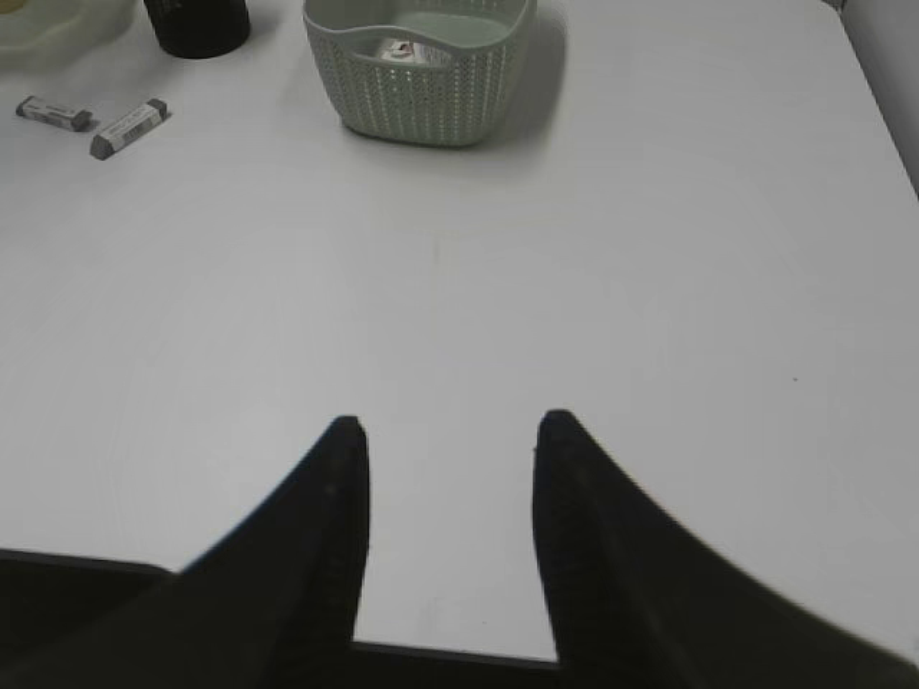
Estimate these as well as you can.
Give me the in-plane correction for aiming the gripper at the basket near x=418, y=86. No need to be exact. 0.02 m to the left and 0.02 m up
Distance from the jaw tips to the basket along the approach axis? No need to be exact. Approximately 0.38 m
